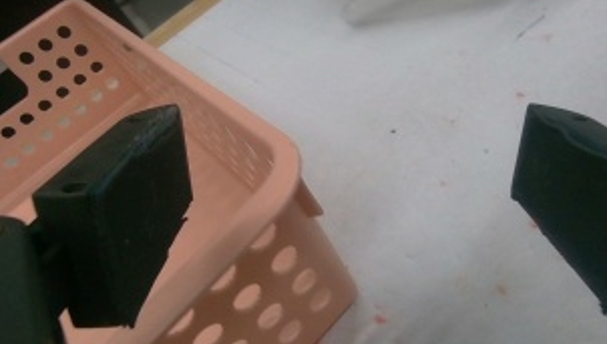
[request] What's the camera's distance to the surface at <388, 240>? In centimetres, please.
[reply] 18.4
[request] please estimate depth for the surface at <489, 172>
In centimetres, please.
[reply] 18.4
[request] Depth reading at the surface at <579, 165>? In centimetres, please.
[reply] 8.1
